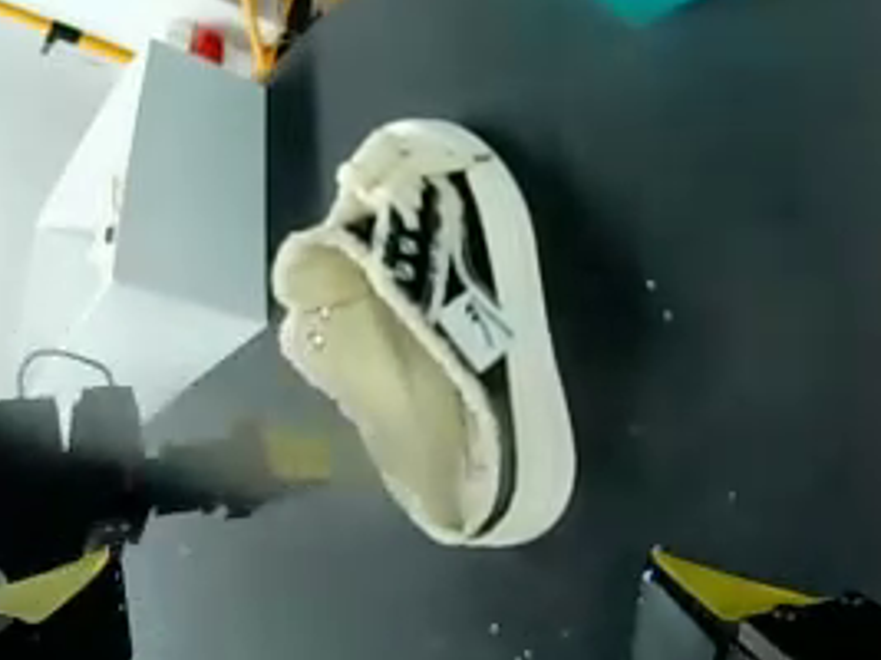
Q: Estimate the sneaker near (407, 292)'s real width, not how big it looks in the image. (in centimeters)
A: 12.6 centimeters
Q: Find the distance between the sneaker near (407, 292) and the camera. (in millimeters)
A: 304 millimeters
